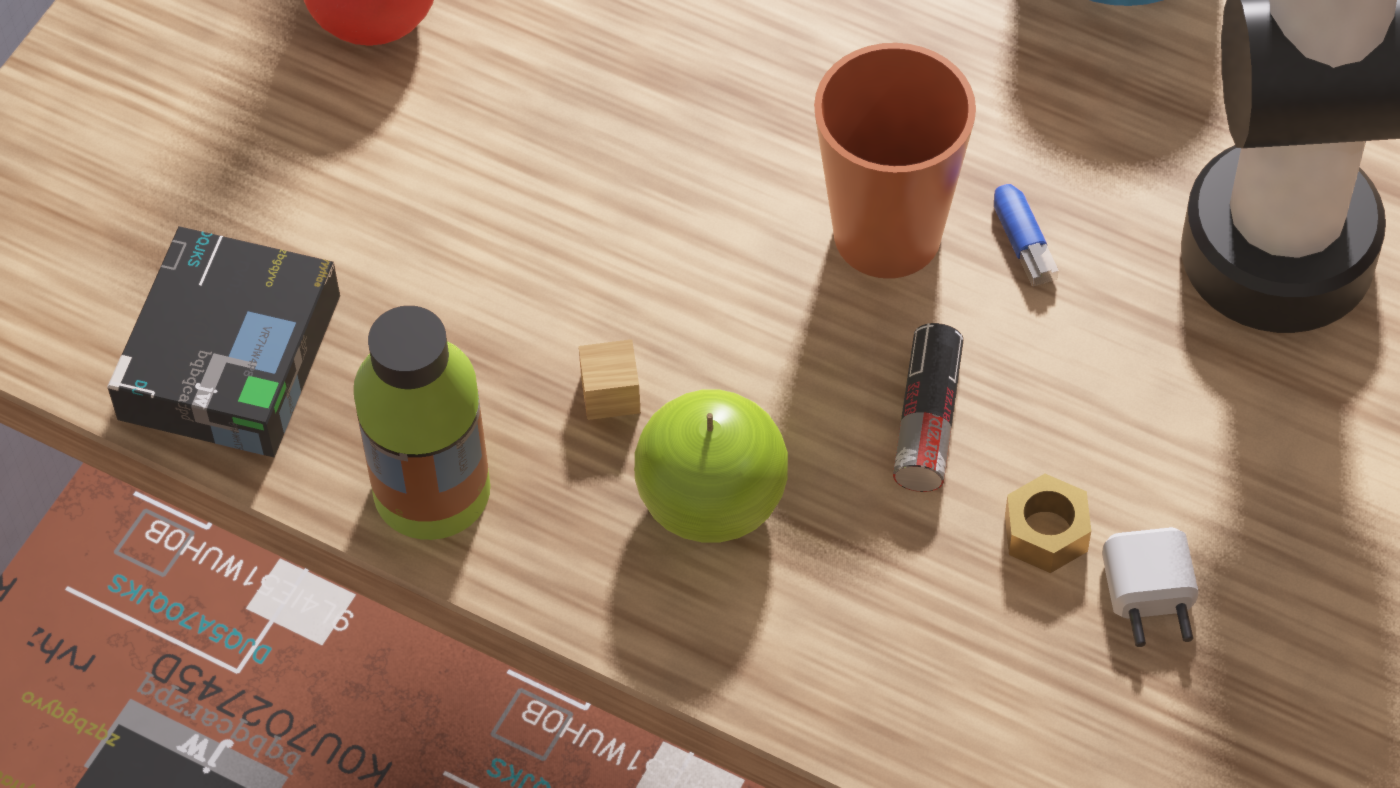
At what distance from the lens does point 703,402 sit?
4.322ft

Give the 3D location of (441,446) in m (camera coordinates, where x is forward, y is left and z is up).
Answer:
(1.291, 0.101, -0.020)

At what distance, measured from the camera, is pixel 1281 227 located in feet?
4.45

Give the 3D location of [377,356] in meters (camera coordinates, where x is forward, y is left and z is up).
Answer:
(1.261, 0.123, 0.014)

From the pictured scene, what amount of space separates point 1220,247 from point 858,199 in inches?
6.04

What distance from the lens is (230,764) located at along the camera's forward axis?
224.9cm

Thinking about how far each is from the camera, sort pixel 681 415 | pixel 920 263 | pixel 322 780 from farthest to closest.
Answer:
pixel 322 780 → pixel 920 263 → pixel 681 415

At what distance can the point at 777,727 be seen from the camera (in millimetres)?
1302

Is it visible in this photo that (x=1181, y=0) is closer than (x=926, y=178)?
No

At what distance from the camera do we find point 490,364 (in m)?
1.39

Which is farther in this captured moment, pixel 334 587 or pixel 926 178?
pixel 334 587

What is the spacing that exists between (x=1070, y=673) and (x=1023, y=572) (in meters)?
0.05

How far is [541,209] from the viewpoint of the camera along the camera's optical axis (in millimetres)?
1435

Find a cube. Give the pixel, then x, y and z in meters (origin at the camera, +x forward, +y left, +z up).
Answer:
(609,379), at (1.362, 0.037, 0.006)

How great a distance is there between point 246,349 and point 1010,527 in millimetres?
322

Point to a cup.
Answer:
[892,128]

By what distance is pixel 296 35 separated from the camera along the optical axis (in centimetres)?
148.8

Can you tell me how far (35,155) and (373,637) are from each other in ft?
2.92

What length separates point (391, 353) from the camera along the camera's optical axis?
1.26 m
